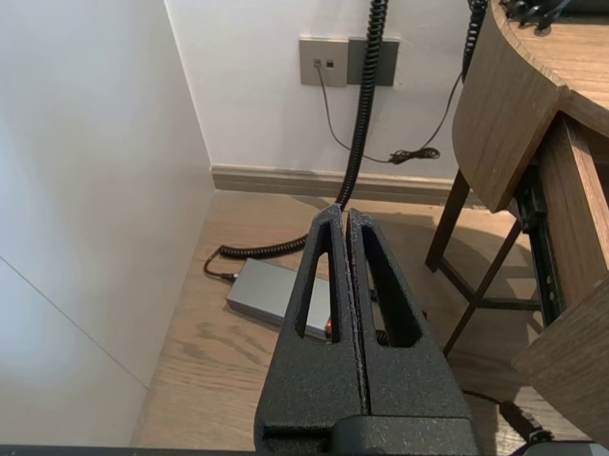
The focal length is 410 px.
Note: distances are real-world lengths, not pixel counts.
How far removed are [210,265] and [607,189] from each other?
73.9 centimetres

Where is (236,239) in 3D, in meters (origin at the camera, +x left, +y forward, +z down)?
(0.156, 0.958, 0.027)

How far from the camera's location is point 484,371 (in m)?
0.745

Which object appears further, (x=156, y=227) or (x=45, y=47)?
(x=156, y=227)

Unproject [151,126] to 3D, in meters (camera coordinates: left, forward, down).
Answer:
(0.257, 0.696, -0.171)

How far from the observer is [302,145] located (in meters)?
0.913

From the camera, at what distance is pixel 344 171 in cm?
95.7

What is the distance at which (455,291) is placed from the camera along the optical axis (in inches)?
33.53

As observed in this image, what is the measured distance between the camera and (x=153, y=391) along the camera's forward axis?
0.758 m

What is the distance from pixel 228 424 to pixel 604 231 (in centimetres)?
65.3

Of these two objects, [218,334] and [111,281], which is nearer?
[111,281]

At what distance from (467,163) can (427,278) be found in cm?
47.1

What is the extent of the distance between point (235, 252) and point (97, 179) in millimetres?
406

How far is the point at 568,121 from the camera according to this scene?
0.331m

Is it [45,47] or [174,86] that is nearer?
[45,47]

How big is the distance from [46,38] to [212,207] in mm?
592

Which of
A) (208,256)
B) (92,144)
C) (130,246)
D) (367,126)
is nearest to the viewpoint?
(92,144)

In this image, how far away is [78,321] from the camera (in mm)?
545

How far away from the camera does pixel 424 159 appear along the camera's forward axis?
35.64 inches

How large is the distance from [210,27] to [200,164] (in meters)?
0.304

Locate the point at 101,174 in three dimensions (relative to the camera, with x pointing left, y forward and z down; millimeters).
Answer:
(280, 567, -74)

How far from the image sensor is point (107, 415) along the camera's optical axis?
0.632m

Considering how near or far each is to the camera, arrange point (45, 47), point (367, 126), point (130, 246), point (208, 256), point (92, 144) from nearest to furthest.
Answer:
point (45, 47) → point (92, 144) → point (130, 246) → point (367, 126) → point (208, 256)
